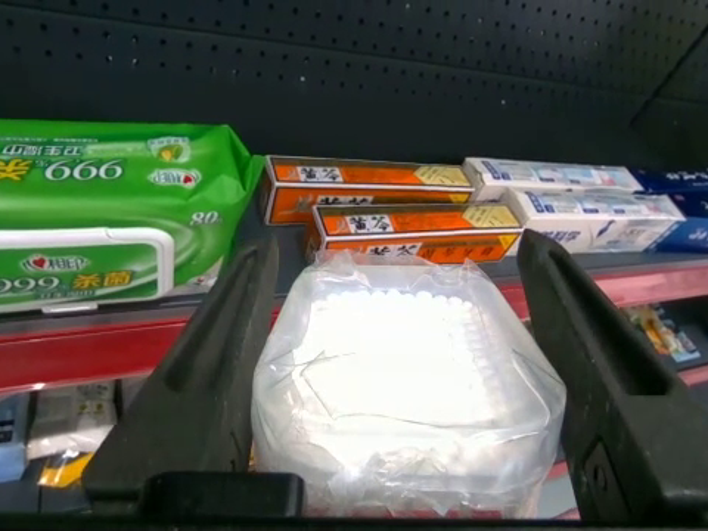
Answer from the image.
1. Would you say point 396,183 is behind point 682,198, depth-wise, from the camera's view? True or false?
false
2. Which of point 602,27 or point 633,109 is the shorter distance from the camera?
point 602,27
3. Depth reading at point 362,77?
around 57.2 centimetres
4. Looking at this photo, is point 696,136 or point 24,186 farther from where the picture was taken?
point 696,136
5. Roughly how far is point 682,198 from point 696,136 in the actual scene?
around 42.6 centimetres
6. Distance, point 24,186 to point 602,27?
around 67.5 centimetres
